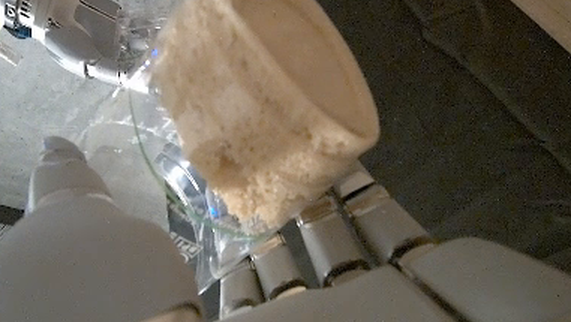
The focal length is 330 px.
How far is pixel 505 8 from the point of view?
1.987 ft

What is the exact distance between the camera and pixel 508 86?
1.827 feet

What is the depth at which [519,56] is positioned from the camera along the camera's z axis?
1.855ft

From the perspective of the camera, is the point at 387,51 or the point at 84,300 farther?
the point at 387,51

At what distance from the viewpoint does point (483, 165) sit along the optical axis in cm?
53.1

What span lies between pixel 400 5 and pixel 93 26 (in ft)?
1.94

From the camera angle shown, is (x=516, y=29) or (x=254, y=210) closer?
(x=254, y=210)

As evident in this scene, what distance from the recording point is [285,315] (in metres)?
0.07

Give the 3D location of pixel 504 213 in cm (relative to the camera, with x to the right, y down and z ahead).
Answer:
(28.4, 6.8, 49.1)

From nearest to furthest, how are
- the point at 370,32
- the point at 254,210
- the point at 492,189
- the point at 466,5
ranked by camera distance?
the point at 254,210, the point at 492,189, the point at 466,5, the point at 370,32

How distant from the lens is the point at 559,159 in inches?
19.05

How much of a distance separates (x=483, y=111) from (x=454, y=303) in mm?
564

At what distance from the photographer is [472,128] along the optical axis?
561mm

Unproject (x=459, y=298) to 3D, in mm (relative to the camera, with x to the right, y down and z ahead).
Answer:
(33, 25, 67)

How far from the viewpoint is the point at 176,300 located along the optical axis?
0.05 metres

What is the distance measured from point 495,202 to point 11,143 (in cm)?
131.4

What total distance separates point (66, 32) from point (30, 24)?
0.04 meters

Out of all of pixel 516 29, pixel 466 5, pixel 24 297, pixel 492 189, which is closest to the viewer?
pixel 24 297

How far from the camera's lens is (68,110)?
1.02m

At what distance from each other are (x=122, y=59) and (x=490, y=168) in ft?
1.65

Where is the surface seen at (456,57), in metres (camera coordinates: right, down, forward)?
(0.271, -0.150, 0.625)

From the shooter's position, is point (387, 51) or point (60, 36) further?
point (387, 51)

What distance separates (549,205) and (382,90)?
31.4 cm
